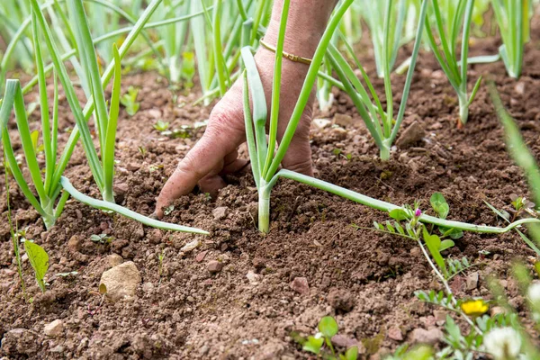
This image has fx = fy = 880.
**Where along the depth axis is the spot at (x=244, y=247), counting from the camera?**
about 887 mm

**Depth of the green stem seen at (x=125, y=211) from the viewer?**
about 884 mm

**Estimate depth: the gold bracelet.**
about 894 mm

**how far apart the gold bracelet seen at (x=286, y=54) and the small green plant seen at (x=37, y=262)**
about 323 mm

